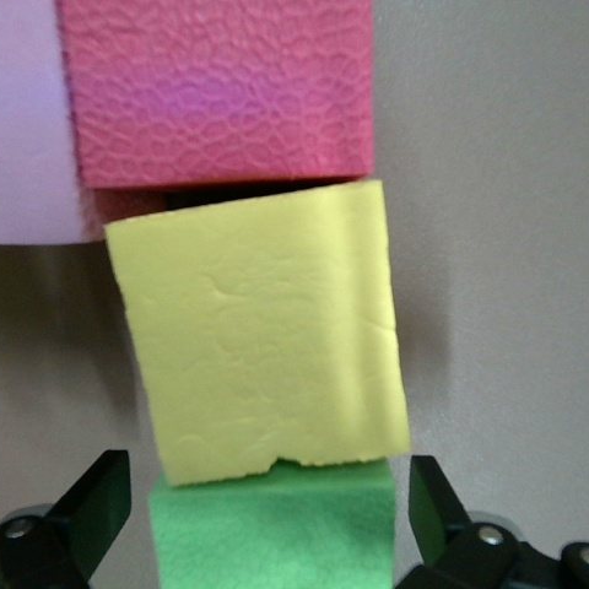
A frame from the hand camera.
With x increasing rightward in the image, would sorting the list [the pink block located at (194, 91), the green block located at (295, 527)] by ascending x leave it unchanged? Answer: yes
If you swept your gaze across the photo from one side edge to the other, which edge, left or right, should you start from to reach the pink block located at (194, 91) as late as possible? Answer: right
